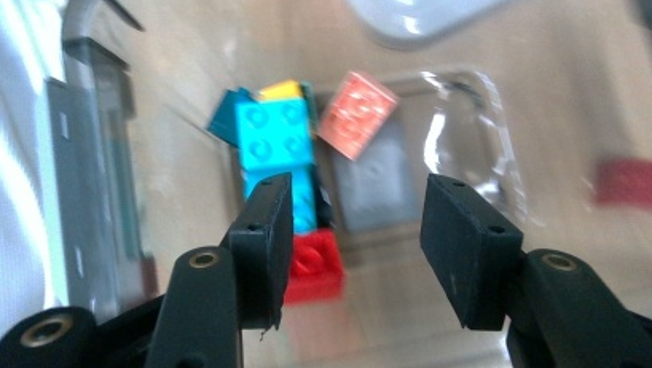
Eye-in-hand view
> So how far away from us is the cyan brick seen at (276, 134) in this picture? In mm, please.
Close to 183 millimeters.
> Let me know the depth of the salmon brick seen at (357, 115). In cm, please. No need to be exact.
That's 22 centimeters.
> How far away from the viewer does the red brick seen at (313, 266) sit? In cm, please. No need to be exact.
Depth: 17 centimeters.
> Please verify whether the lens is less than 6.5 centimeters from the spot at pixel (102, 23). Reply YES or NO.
NO
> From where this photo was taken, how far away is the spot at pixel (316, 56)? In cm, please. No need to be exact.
The depth is 25 centimeters.
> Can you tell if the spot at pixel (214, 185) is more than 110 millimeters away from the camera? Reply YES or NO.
YES
